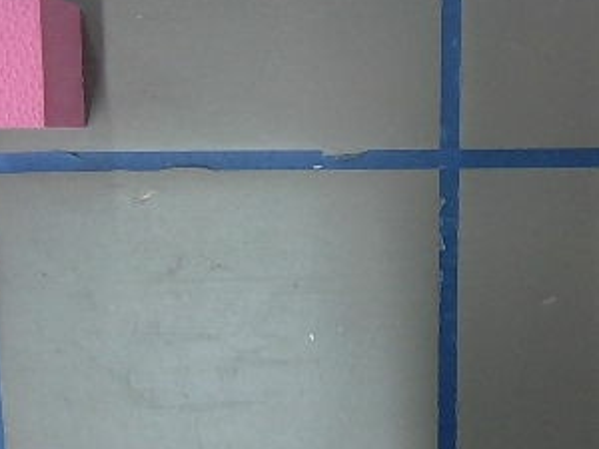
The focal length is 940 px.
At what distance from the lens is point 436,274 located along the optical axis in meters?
0.476

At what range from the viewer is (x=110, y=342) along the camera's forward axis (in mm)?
496

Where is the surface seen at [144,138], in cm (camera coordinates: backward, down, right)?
(-48.0, -4.3, -7.8)

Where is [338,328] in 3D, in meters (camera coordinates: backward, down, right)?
(-0.485, 0.054, 0.020)

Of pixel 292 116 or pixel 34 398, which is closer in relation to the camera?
pixel 292 116

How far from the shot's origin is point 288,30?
18.38 inches

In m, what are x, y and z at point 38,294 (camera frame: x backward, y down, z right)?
(-0.496, 0.037, -0.135)

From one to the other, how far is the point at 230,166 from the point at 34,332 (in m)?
0.136

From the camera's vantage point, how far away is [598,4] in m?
0.452

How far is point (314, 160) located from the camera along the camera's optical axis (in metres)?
0.474

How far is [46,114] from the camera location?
0.427 metres

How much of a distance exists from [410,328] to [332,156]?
9.7 cm

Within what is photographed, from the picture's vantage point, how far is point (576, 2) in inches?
17.81

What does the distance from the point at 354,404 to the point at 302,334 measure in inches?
1.83

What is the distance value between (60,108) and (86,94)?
0.121 feet

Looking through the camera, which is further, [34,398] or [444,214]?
[34,398]

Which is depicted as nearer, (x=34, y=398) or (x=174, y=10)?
(x=174, y=10)

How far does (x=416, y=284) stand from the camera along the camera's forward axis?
47.8 cm

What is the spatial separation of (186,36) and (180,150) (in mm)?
56

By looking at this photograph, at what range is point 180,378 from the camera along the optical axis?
1.625 feet

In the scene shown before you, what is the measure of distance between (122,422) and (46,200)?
123mm
